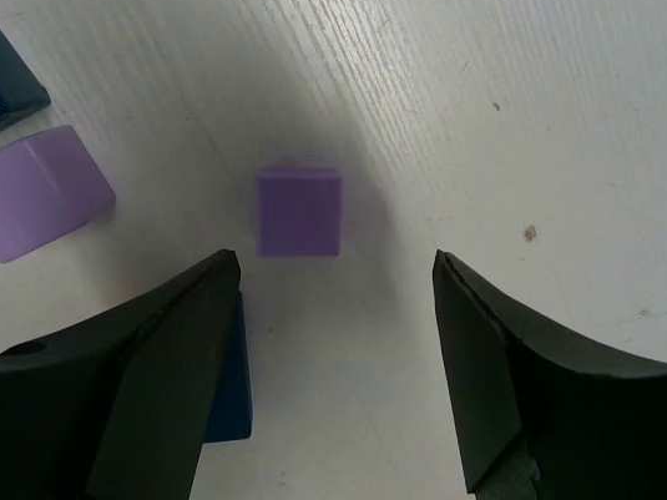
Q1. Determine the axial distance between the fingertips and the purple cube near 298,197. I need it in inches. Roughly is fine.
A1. 1 inch.

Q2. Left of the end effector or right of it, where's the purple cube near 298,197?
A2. Left.

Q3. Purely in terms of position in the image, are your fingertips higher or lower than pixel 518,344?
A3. The fingertips are higher in the image.

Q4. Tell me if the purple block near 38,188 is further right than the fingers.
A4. No.

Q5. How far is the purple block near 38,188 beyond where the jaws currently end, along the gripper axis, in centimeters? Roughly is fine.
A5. 1 centimeter.

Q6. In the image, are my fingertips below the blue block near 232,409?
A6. No.

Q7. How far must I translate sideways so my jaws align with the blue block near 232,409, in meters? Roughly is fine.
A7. 0.04 meters to the left.

